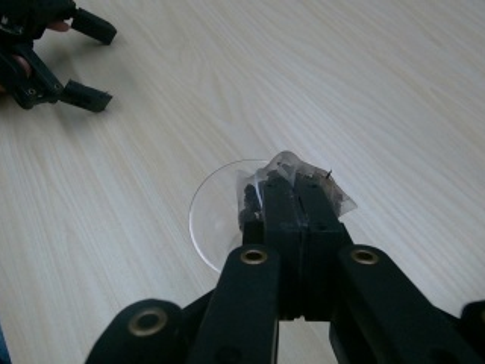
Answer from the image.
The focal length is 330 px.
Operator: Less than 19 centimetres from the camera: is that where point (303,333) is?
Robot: no
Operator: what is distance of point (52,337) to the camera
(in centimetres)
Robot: 24.8 centimetres from the camera.
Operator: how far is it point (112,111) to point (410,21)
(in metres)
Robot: I get 0.345 metres.
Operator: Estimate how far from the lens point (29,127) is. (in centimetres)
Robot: 33.5 centimetres, roughly.
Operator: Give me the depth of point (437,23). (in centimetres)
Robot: The depth is 36.6 centimetres.
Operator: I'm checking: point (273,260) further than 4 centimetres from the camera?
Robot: yes
